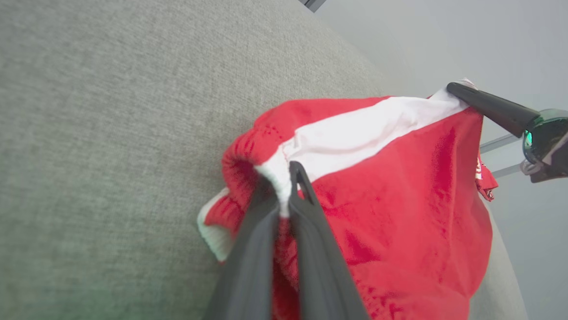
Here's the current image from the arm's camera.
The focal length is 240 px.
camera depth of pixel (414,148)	22.8 cm
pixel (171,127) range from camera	10.6 cm
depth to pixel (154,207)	9.2 cm
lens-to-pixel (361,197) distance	16.5 cm
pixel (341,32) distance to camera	61.4 cm
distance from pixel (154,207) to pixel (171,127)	3.6 cm
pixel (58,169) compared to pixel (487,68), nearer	pixel (58,169)
